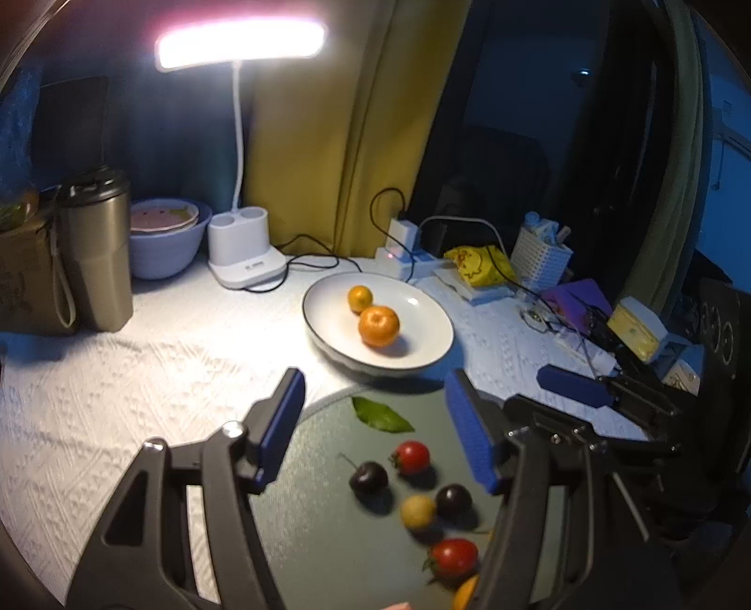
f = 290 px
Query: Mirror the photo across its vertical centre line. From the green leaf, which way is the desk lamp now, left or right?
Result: right
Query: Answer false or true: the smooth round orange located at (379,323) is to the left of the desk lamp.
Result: false
